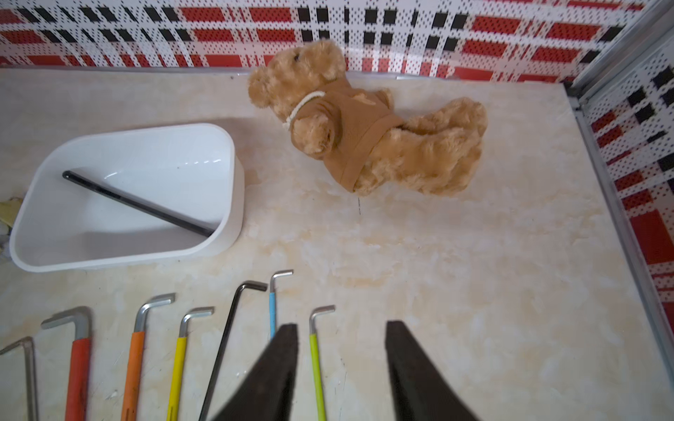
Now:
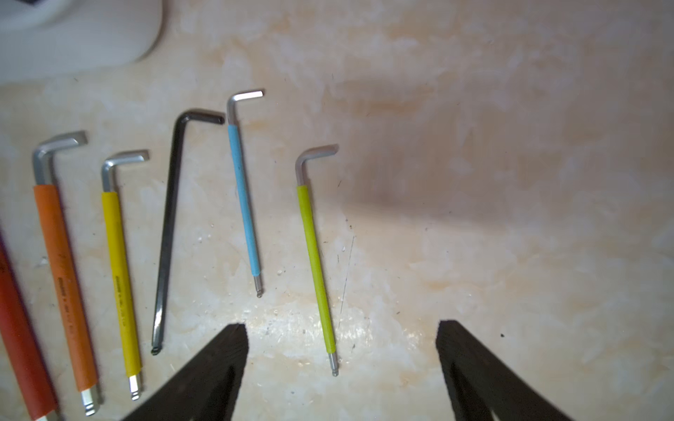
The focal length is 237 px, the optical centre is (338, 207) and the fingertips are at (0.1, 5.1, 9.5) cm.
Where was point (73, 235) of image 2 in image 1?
[144, 371]
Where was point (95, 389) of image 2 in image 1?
out of view
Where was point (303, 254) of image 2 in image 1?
[311, 386]
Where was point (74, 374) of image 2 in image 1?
out of view
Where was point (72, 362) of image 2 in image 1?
out of view
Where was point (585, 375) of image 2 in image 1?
out of view
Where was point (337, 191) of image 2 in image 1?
[335, 337]
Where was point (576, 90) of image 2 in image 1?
[470, 275]
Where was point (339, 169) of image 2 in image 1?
[336, 322]
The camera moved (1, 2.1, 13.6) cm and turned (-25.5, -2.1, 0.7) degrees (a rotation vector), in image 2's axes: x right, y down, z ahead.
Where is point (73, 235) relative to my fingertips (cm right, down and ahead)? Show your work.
Same point in image 1: (144, 371)
Lens distortion: small
With the camera's turn undone = (144, 371) rotated by (25.5, 2.1, -0.7) degrees = (189, 245)
Shift in x = 189 - 73 = 116 px
Pixels from centre = 189 - 338 = -149 px
Depth = (focal length * move right - pixels from centre * move ahead) / shift = (237 * 1 - (-149) * 13.6) / 116 = (237 - (-2026.4)) / 116 = 2263.4 / 116 = 19.5 cm
Right of the camera = (x - centre x) * depth / focal length = (73 - 338) * 19.5 / 237 = -21.8 cm
Down from the camera = (y - centre y) * depth / focal length = (235 - 207) * 19.5 / 237 = 2.3 cm
Offset = (right, down, depth) - fingertips = (-21.8, 2.3, 19.5) - (0.1, 5.1, 9.5) = (-21.9, -2.8, 10.0) cm
Between the fingers? no
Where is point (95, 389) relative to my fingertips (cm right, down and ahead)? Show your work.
Same point in image 1: out of view, so can't triangulate
Estimated depth: about 19.9 cm
Right of the camera: about -20.5 cm
Down from the camera: about 14.3 cm
Offset = (right, down, depth) - fingertips = (-20.5, 14.3, 19.9) - (0.1, 5.1, 9.5) = (-20.6, 9.2, 10.4) cm
Between the fingers? no
